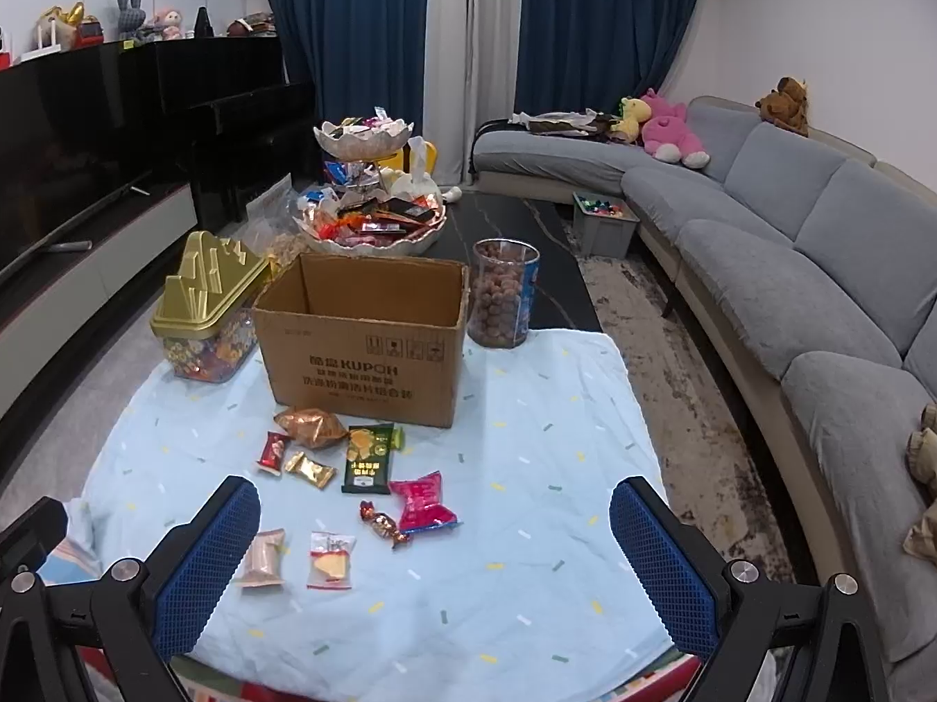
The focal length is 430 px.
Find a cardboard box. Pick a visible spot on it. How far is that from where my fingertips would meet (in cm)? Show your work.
Where the fingertips would meet: at (439, 469), depth: about 12.9 cm
Cardboard box: at (365, 335), depth: about 44.3 cm
Forward = object depth - fingertip depth = 44.3 - 12.9 = 31.4 cm
Right of the fingertips: about -7.4 cm
Down from the fingertips: about -5.3 cm
Distance = sqrt(forward^2 + right^2 + down^2) = sqrt(31.4^2 + (-7.4)^2 + (-5.3)^2) = 32.7 cm
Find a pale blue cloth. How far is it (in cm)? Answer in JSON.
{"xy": [462, 620], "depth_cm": 33.2}
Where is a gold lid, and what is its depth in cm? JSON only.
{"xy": [219, 270], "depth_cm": 55.6}
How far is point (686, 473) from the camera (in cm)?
91.8
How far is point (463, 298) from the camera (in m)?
0.465
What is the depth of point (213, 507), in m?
0.087
